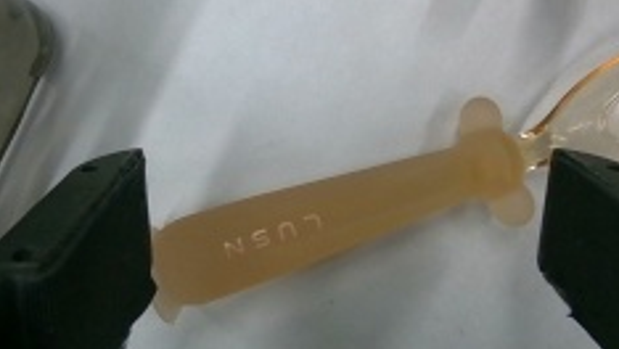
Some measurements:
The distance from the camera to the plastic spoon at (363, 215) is 11.9 centimetres.
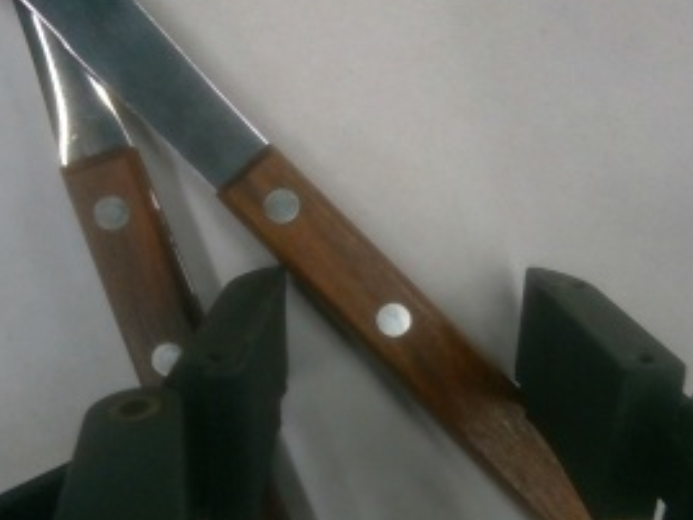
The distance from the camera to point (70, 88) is 10.3 centimetres.
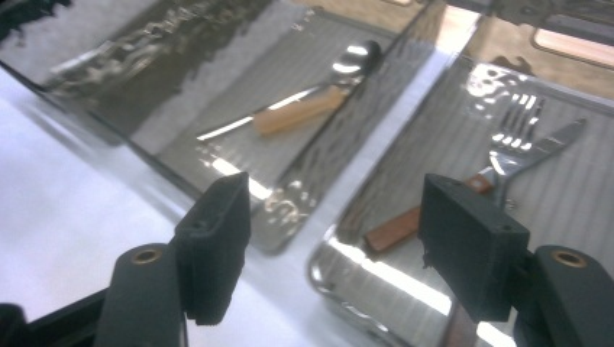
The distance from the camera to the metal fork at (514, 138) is 24.8 centimetres.
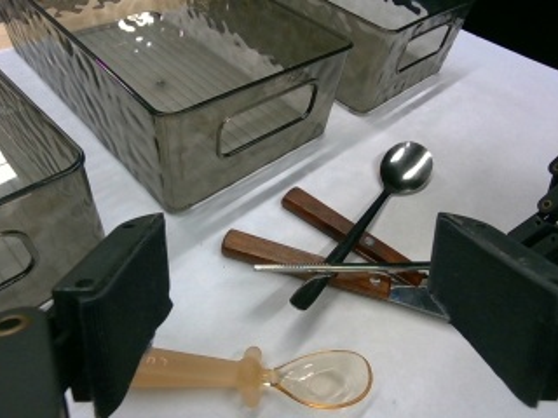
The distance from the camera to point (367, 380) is 18.6 centimetres.
